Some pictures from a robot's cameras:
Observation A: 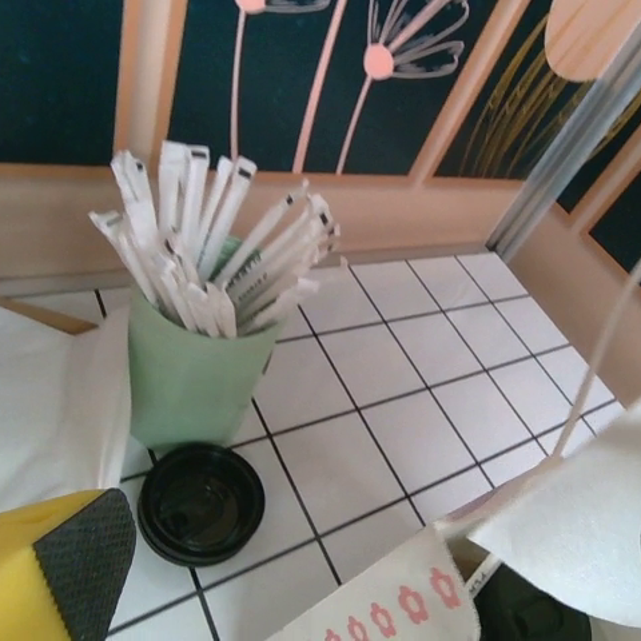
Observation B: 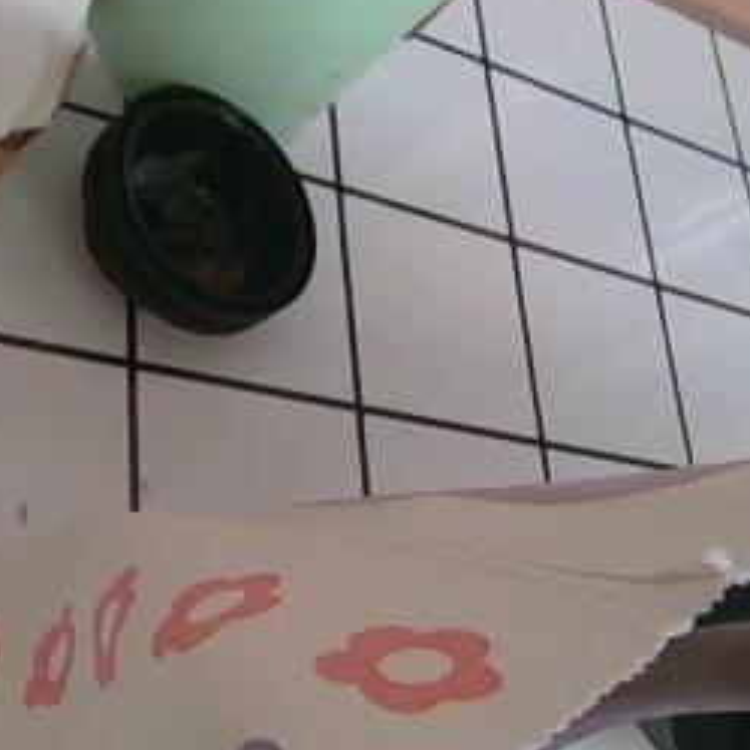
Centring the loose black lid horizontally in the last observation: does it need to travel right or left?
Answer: Right.
